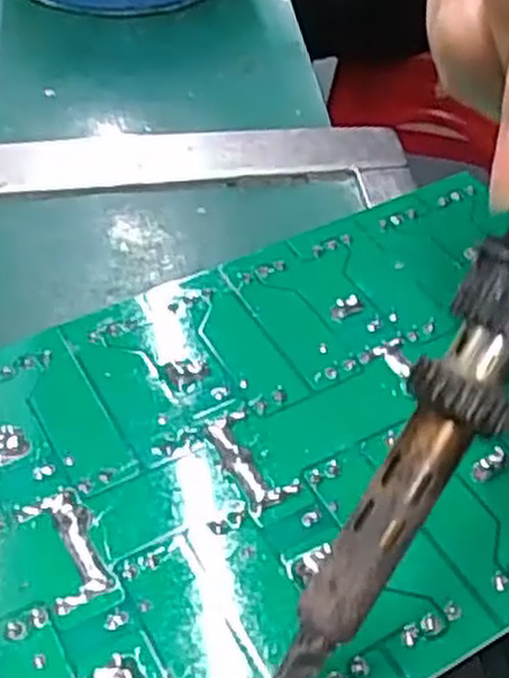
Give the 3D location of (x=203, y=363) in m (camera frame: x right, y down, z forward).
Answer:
(-0.013, 0.006, 0.219)

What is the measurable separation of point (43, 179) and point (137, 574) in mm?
219

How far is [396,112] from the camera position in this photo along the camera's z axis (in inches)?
44.28

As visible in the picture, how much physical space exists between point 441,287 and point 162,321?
0.077 m

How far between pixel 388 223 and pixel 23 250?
0.151 metres

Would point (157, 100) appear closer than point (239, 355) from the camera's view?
No

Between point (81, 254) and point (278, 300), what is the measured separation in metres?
0.124

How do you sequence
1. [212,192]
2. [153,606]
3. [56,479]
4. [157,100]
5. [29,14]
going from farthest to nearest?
[29,14], [157,100], [212,192], [56,479], [153,606]

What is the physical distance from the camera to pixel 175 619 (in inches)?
6.76

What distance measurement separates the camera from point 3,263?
1.079 feet

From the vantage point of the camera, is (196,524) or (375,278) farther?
(375,278)

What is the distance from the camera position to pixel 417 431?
0.473 feet

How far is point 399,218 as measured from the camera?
0.258m

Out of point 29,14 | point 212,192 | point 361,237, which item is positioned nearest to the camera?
point 361,237

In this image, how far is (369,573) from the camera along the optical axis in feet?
0.477

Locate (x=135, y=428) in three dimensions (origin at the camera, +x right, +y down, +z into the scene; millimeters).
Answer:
(-28, 21, 206)

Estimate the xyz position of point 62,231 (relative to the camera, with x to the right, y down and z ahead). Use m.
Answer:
(-0.074, -0.042, 0.342)

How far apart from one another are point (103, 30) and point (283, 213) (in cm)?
16.2

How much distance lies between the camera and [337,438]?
201 millimetres

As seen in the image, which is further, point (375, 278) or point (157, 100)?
point (157, 100)

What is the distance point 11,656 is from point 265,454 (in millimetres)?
68

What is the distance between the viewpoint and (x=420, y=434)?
144 mm

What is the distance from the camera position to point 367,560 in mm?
145
